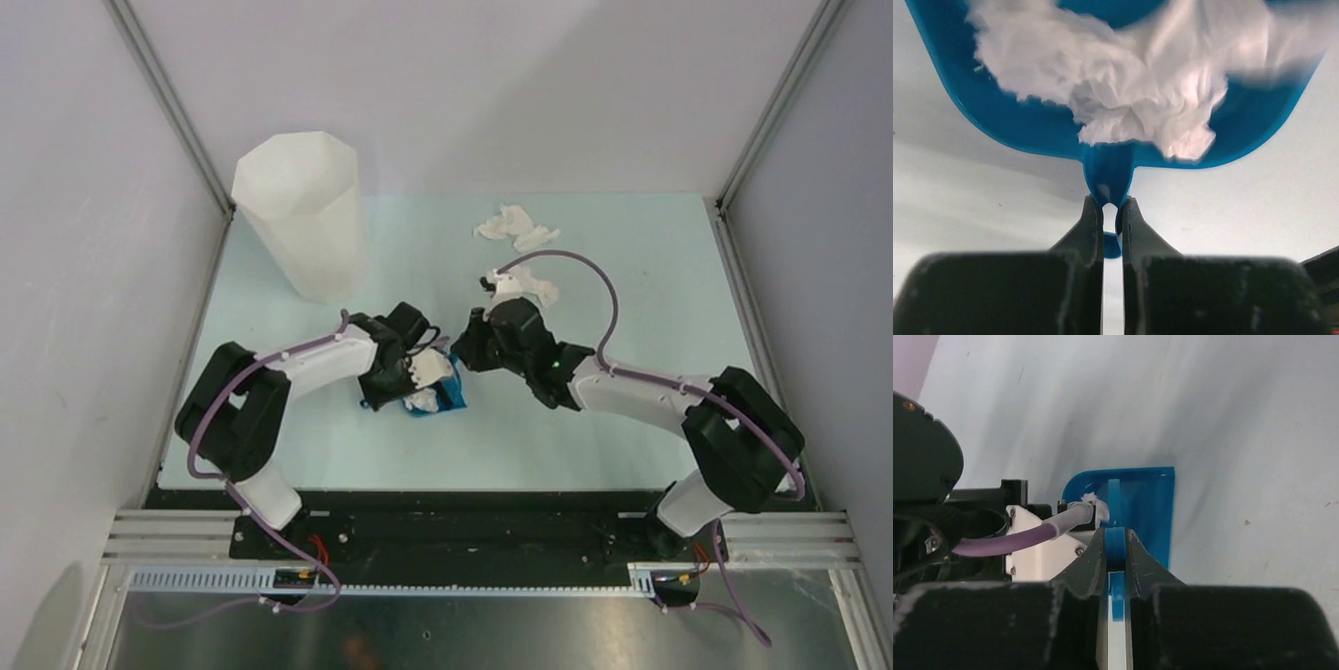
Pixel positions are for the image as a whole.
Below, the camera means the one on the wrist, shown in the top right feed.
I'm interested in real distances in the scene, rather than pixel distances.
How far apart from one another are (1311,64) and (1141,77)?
0.06 m

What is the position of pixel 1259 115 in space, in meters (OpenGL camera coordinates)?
(0.057, 0.022, -0.109)

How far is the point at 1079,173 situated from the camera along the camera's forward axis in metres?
0.15

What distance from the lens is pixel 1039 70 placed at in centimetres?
10.4

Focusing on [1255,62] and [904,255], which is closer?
[1255,62]

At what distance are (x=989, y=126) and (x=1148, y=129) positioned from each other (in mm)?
66

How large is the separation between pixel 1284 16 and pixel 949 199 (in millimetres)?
201

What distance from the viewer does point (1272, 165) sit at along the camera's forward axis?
0.13 meters

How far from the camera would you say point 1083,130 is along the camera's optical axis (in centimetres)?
12.2

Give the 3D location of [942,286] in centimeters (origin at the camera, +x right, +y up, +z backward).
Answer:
(-2.2, -1.4, -3.3)

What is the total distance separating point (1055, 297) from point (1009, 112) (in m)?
0.10

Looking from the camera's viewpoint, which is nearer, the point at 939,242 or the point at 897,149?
the point at 897,149

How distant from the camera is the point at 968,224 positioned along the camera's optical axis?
0.650 feet

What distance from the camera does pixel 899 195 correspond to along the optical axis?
17.9 centimetres

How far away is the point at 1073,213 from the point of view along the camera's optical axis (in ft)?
0.58

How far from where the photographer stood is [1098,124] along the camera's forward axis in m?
0.12

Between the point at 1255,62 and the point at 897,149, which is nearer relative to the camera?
the point at 1255,62
